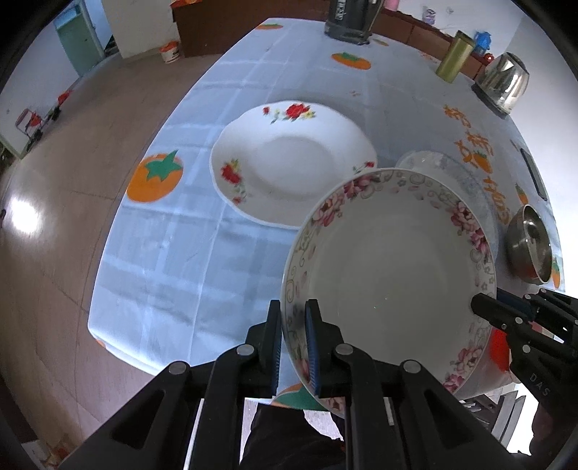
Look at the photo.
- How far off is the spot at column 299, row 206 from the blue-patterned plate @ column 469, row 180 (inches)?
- Around 9.5 inches
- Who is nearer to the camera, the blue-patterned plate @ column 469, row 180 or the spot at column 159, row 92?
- The blue-patterned plate @ column 469, row 180
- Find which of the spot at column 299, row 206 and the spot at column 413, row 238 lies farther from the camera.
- The spot at column 299, row 206
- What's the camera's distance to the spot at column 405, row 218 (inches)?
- Around 6.0 inches
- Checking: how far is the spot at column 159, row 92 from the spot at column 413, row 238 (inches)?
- Around 95.4 inches
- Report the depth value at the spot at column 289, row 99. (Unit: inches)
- Around 11.2 inches
